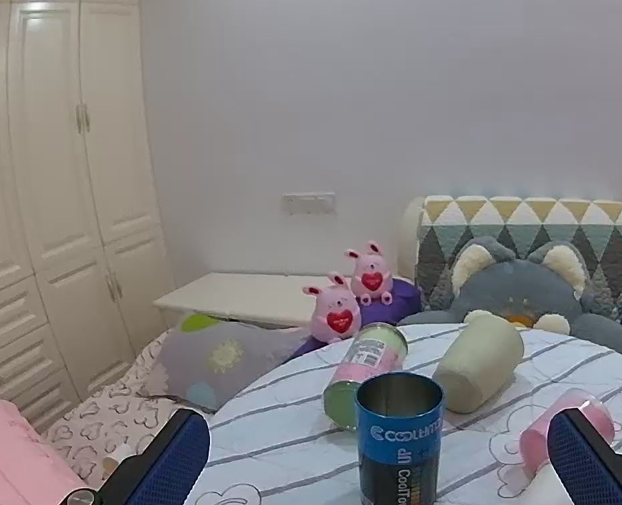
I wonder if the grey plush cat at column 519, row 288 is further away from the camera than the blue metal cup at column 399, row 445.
yes
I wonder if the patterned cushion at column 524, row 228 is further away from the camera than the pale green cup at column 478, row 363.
yes
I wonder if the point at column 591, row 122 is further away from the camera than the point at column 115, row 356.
no
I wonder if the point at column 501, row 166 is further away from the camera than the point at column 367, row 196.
no
